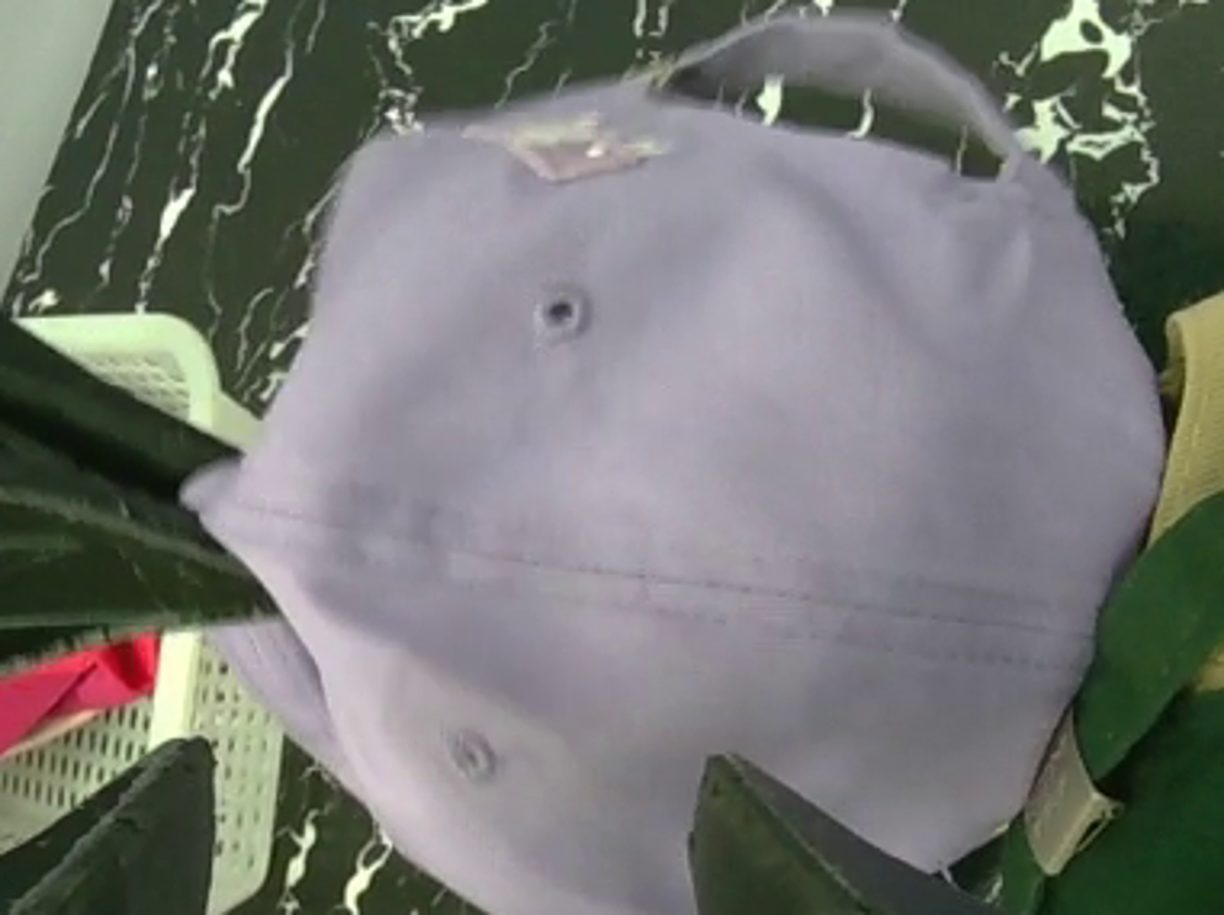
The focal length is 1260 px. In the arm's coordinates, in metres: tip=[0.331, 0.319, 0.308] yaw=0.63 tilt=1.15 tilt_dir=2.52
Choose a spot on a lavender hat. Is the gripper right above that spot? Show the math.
Lavender hat: at (705, 431)
Spot straight below the gripper: (644, 791)
Gap right in the image ≈ 0.016 m
Gap up in the image ≈ 0.051 m
Image right, in the arm's axes = (cos(yaw), sin(yaw)) = (cos(0.63), sin(0.63)) = (0.808, 0.589)
Image up, in the arm's axes = (-sin(yaw), cos(yaw)) = (-0.589, 0.808)
Move = gap right × image right + gap up × image up = 0.016 × (0.808, 0.589) + 0.051 × (-0.589, 0.808) = (-0.017, 0.051) m
New position = tip + move = (0.331, 0.319) + (-0.017, 0.051) = (0.314, 0.370) m
Distance to move = √((-0.017)² + 0.051²) = 0.054 m
Lined up (within 0.02 m)? 0.054 ≥ 0.02, so no
